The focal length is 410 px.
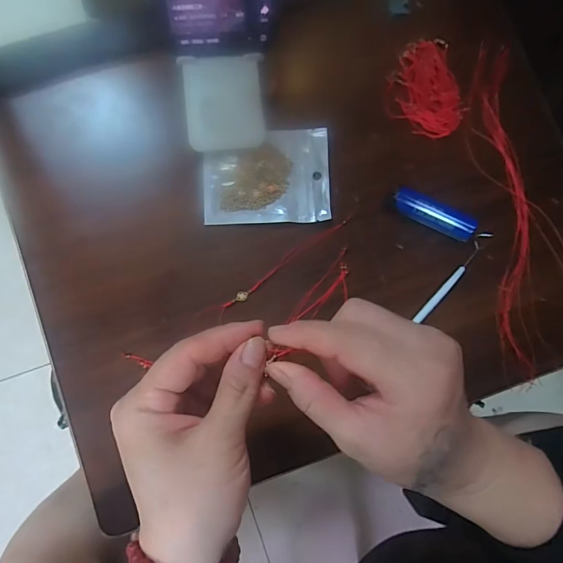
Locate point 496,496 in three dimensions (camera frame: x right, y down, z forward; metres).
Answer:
(0.113, 0.114, 0.223)

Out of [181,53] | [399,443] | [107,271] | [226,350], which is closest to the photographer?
[399,443]

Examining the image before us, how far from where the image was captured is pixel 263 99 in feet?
1.221

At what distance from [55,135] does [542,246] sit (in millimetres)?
429

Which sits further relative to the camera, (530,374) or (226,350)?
(530,374)

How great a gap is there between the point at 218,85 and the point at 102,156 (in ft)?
0.391

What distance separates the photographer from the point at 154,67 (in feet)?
1.242

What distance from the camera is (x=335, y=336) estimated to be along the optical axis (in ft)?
0.696

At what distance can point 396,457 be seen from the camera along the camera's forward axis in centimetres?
19.9

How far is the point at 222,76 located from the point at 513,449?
34.9 cm

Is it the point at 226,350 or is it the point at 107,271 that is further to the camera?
the point at 107,271

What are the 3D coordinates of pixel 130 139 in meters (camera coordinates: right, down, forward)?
(-0.136, -0.126, 0.367)

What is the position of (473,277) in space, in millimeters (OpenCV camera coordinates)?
(162, -3, 365)

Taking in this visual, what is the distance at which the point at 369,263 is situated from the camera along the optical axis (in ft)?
1.184

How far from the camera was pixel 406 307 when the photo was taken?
354 millimetres

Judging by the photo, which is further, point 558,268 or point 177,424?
point 558,268

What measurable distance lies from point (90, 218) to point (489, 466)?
33.5 centimetres

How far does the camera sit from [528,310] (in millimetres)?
367

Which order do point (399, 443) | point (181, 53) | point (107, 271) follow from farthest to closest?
1. point (107, 271)
2. point (181, 53)
3. point (399, 443)

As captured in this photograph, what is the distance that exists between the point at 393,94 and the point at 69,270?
0.322 meters

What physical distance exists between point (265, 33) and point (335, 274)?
0.191 metres

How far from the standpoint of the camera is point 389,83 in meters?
0.388

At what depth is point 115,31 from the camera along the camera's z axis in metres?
0.373
